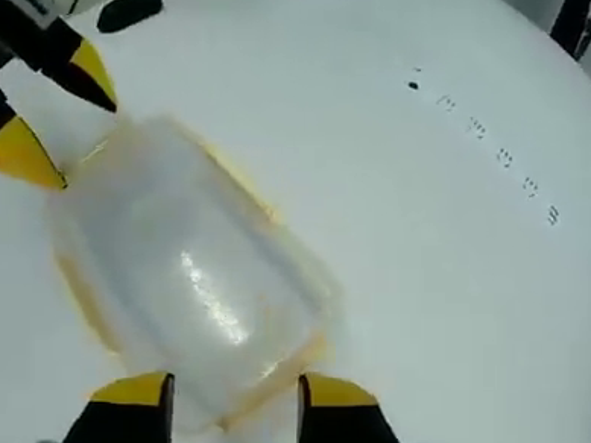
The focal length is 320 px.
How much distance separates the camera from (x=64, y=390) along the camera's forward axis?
0.168m

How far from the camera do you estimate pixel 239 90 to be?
0.958 ft

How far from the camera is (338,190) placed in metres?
0.253

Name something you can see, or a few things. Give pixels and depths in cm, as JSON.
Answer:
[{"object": "table", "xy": [424, 211], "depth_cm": 25.3}]

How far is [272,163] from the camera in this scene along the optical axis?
10.20 inches

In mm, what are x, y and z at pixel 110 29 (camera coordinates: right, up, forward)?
(-244, 275, 333)

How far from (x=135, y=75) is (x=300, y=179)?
0.737 ft

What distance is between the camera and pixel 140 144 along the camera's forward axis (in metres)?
0.259

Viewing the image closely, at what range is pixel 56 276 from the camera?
203mm

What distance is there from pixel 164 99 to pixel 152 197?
11.4 centimetres

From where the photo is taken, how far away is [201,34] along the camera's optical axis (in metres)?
0.333

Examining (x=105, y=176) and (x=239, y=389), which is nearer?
(x=239, y=389)

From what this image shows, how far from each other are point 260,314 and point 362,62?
0.933ft

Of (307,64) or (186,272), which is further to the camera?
(307,64)

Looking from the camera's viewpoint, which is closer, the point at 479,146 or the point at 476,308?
the point at 476,308

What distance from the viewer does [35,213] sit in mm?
223

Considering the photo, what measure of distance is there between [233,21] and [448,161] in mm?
303

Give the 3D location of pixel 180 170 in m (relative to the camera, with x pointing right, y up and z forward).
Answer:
(-0.095, 0.043, 0.250)
